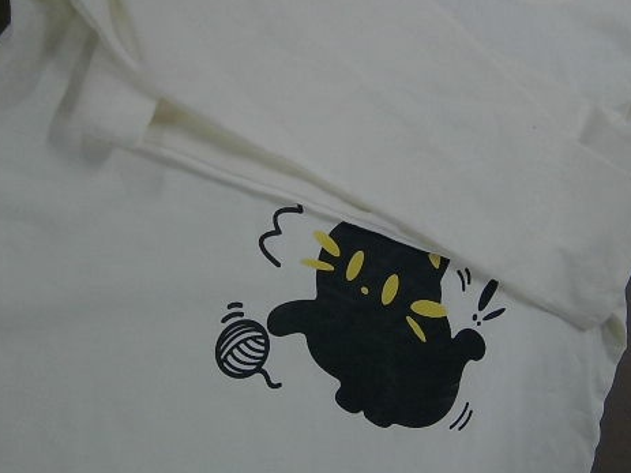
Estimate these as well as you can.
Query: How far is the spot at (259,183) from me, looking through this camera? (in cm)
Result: 33.8
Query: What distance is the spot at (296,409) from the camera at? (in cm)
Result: 35.8
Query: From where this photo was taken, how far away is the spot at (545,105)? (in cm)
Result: 45.8
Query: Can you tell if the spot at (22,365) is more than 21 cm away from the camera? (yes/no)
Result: yes
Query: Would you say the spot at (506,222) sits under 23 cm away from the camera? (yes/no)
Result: no
